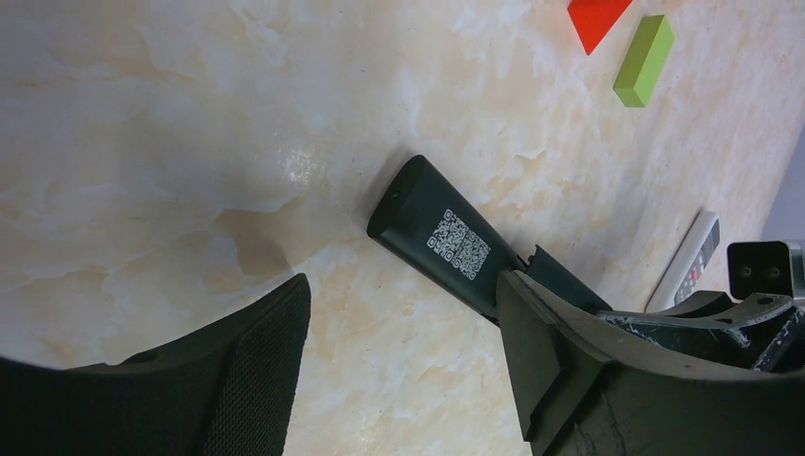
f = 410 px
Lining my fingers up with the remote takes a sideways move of 0.293 m to the right.
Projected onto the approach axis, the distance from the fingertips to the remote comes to 0.172 m.
